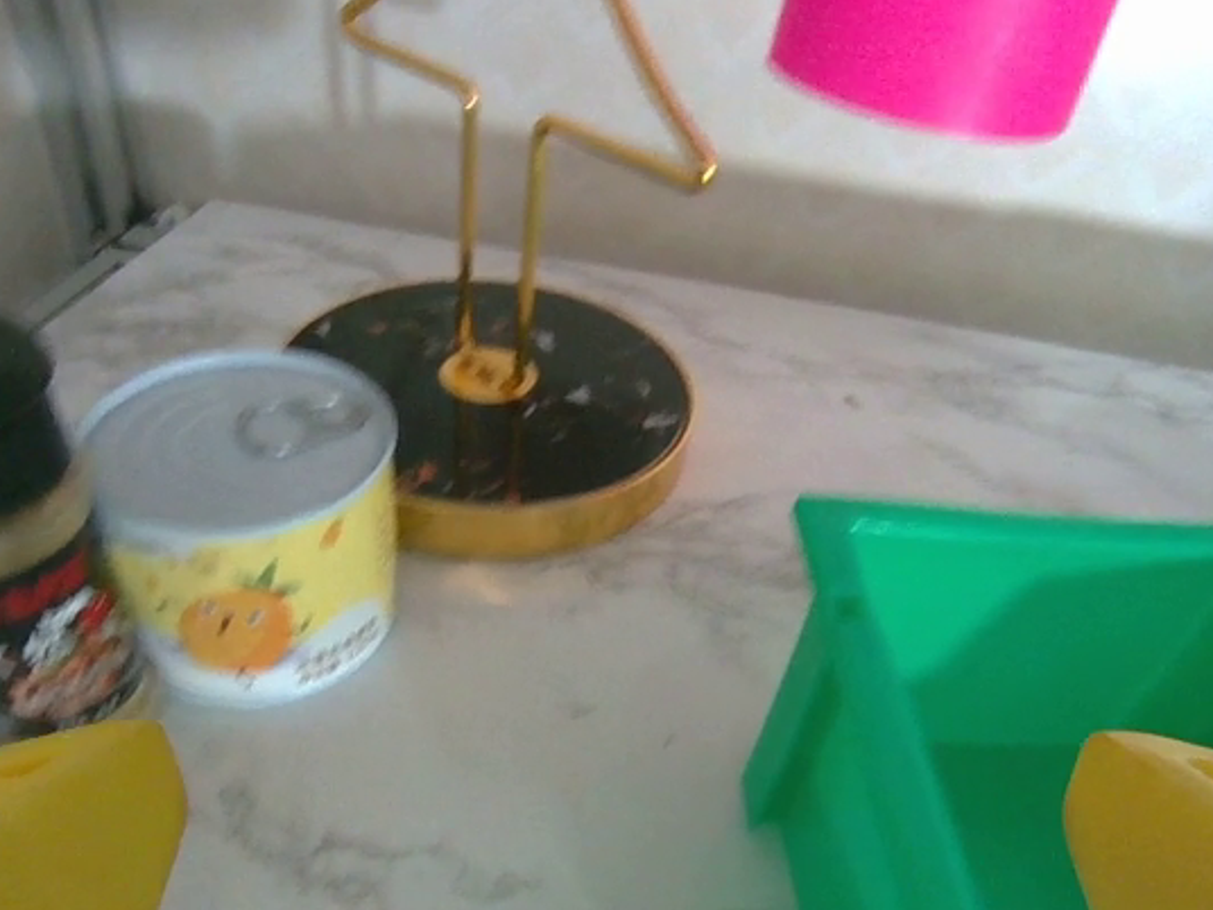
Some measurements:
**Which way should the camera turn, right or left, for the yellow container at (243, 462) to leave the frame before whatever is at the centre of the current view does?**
Right.

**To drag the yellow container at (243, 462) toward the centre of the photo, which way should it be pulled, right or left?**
Right.

